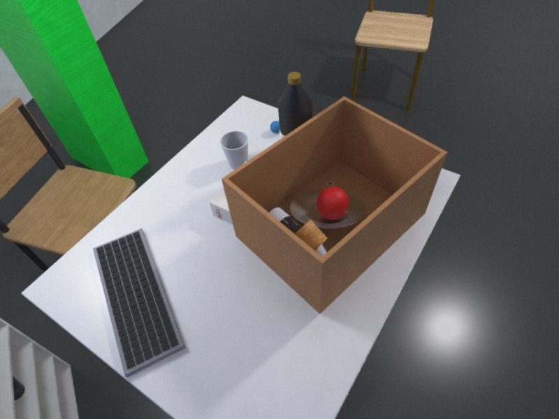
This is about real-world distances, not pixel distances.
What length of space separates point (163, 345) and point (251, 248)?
299 mm

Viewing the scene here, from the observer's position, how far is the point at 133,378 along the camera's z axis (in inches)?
32.57

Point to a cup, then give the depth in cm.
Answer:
(235, 142), 118.3 cm

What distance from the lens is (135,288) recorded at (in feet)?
3.082

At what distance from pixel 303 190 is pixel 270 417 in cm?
58.1

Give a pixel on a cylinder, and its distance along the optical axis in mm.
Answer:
[311,235], 889 mm

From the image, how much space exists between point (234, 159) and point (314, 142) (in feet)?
0.822

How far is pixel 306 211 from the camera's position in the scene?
1039 millimetres

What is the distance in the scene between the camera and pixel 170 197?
1134mm

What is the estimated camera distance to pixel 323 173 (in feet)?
3.788

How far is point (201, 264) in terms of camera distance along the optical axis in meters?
0.991

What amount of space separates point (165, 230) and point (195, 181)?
0.602 feet

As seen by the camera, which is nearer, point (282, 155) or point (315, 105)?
point (282, 155)

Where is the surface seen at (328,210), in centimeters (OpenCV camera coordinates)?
(11.8, 0.3, 95.6)

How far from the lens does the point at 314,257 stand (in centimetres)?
72.9

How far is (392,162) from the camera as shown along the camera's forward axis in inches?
39.91

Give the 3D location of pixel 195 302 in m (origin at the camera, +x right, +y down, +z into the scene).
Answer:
(-0.196, 0.216, 0.928)

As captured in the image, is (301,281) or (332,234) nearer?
(301,281)

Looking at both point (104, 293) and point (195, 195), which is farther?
point (195, 195)

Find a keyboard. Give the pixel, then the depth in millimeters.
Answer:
(137, 302), 920 millimeters
